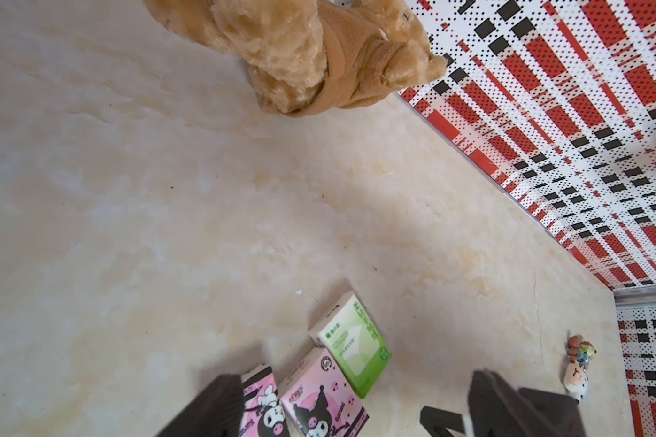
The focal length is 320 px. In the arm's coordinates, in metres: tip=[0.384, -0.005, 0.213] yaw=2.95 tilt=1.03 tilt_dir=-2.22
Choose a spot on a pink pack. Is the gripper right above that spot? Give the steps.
Pink pack: at (324, 408)
Going straight down, the gripper lands at: (202, 369)
Offset right in the picture ≈ 0.095 m
Offset up in the picture ≈ -0.028 m
Picture right, in the arm's axes = (cos(yaw), sin(yaw)) = (cos(2.95), sin(2.95)) = (-0.982, 0.190)
Picture up, in the arm's axes = (-sin(yaw), cos(yaw)) = (-0.190, -0.982)
Move = offset right × picture right + offset up × picture up = 0.095 × (-0.982, 0.190) + (-0.028) × (-0.190, -0.982) = (-0.088, 0.046) m
New position = tip + move = (0.384, -0.005) + (-0.088, 0.046) = (0.296, 0.041) m
Distance to move = √((-0.088)² + 0.046²) = 0.099 m
Lined up (within 0.02 m)? 0.099 ≥ 0.02, so no
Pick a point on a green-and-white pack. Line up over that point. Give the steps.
Green-and-white pack: at (346, 332)
Going straight down, the gripper lands at: (202, 369)
Offset right in the picture ≈ 0.115 m
Offset up in the picture ≈ 0.028 m
Picture right, in the arm's axes = (cos(yaw), sin(yaw)) = (cos(2.95), sin(2.95)) = (-0.982, 0.190)
Picture up, in the arm's axes = (-sin(yaw), cos(yaw)) = (-0.190, -0.982)
Move = offset right × picture right + offset up × picture up = 0.115 × (-0.982, 0.190) + 0.028 × (-0.190, -0.982) = (-0.118, -0.006) m
New position = tip + move = (0.384, -0.005) + (-0.118, -0.006) = (0.266, -0.011) m
Distance to move = √((-0.118)² + (-0.006)²) = 0.118 m
Lined up to begin with (within 0.02 m)? 0.118 ≥ 0.02, so no
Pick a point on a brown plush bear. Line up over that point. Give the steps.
Brown plush bear: at (327, 56)
Going straight down, the gripper lands at: (202, 369)
Offset right in the picture ≈ 0.039 m
Offset up in the picture ≈ 0.236 m
Picture right, in the arm's axes = (cos(yaw), sin(yaw)) = (cos(2.95), sin(2.95)) = (-0.982, 0.190)
Picture up, in the arm's axes = (-sin(yaw), cos(yaw)) = (-0.190, -0.982)
Move = offset right × picture right + offset up × picture up = 0.039 × (-0.982, 0.190) + 0.236 × (-0.190, -0.982) = (-0.083, -0.224) m
New position = tip + move = (0.384, -0.005) + (-0.083, -0.224) = (0.301, -0.229) m
Distance to move = √((-0.083)² + (-0.224)²) = 0.239 m
Lined up to begin with (within 0.02 m)? 0.239 ≥ 0.02, so no
